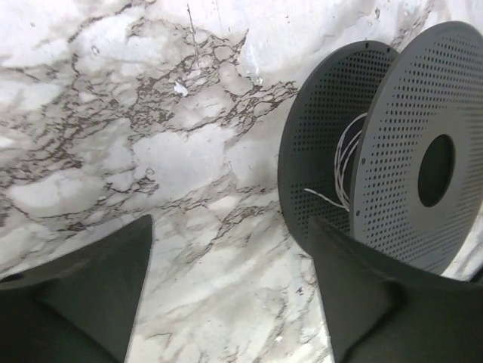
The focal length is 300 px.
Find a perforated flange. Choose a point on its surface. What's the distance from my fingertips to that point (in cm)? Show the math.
Where the fingertips would meet: pixel (230, 222), depth ~ 14.9 cm
Perforated flange: pixel (337, 92), depth ~ 22.9 cm
Ahead = object depth - fingertip depth = 22.9 - 14.9 = 8.0 cm
Right of the fingertips ~ 8.0 cm
Down from the fingertips ~ -9.1 cm
Straight-line distance = sqrt(ahead**2 + right**2 + down**2) = sqrt(8.0**2 + 8.0**2 + (-9.1)**2) = 14.5 cm
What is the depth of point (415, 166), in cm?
19.6
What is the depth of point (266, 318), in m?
0.248
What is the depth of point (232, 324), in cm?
22.9
